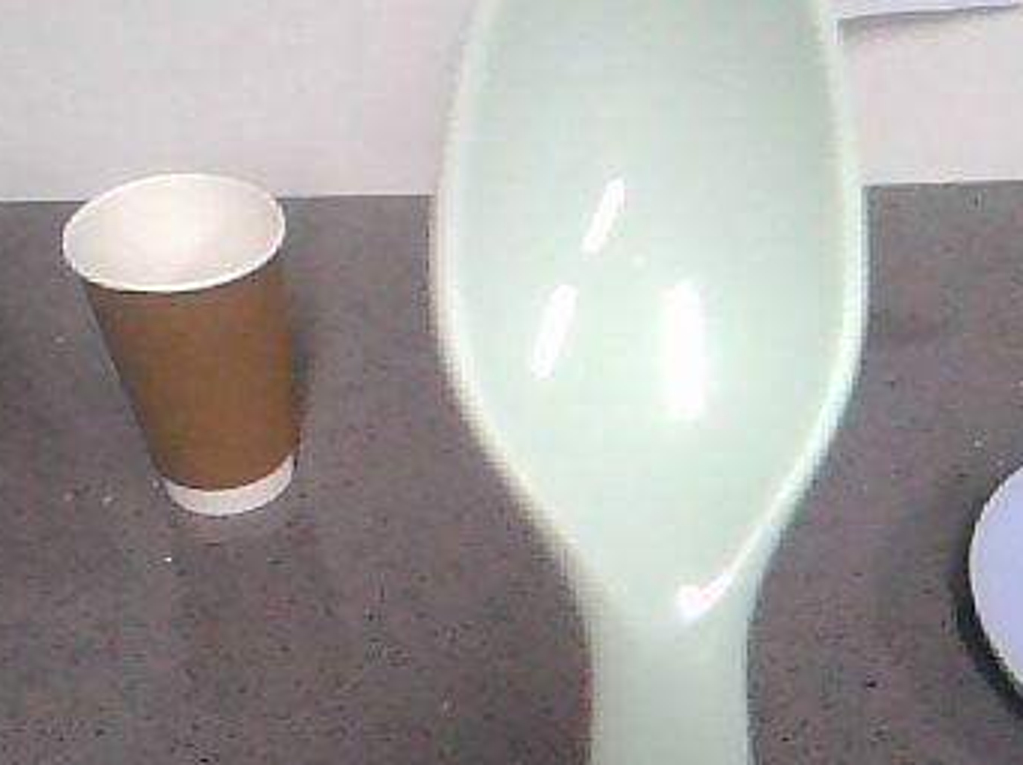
<question>To crop this photo so the spoon seen at <649, 214> stays in but the cup seen at <175, 253> is cut off, which side should I trim from, left or right?
A. right B. left</question>
<answer>B.</answer>
<question>Reading the image from its right edge, does the cup seen at <175, 253> come later than the spoon seen at <649, 214>?
A. yes B. no</question>
<answer>A.</answer>
<question>When rendering a z-buffer whose values increase with distance from the camera, which has the smaller value, the cup seen at <175, 253> or the spoon seen at <649, 214>?
A. the cup B. the spoon</question>
<answer>B.</answer>
